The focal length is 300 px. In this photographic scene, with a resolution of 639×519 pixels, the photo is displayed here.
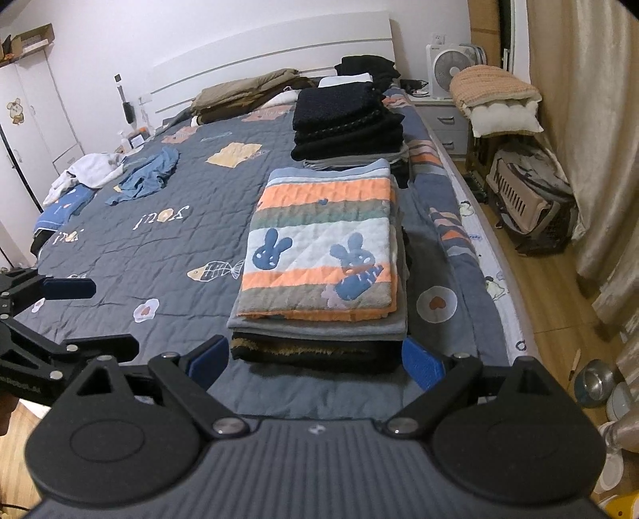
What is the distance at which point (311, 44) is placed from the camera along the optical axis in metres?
1.374

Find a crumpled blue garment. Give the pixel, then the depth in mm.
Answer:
[148,176], 942 mm

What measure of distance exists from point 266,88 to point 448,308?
4.840ft

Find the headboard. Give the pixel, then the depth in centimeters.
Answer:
(280, 44), 138.8 centimeters

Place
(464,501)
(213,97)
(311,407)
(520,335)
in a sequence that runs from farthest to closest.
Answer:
(213,97)
(520,335)
(311,407)
(464,501)

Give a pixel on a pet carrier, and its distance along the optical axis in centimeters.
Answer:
[527, 196], 92.0 centimeters

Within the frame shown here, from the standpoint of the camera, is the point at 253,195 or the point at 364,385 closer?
the point at 364,385

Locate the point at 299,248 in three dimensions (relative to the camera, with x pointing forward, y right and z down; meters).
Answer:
(0.357, -0.021, -0.025)

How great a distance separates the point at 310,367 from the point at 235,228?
36.0 cm

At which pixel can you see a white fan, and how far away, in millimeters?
(451, 68), 1254 millimeters

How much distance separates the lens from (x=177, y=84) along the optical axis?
1.582m

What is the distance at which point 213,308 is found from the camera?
1.471 feet

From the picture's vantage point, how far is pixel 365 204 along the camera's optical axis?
362mm

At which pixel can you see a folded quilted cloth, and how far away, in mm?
(324, 248), 349 mm

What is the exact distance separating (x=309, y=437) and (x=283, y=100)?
1580 mm

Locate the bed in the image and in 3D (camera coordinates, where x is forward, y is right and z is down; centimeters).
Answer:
(160, 248), at (61.7, -35.9, -5.0)

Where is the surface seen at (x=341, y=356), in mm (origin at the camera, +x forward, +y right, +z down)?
(314, 26, 94)

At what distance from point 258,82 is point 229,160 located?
30.92 inches

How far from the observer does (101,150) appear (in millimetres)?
2031

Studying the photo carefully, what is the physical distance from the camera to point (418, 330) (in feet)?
1.359

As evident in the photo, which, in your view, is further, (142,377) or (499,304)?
(499,304)

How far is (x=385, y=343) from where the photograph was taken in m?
0.309

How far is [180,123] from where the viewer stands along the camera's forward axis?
5.169 ft
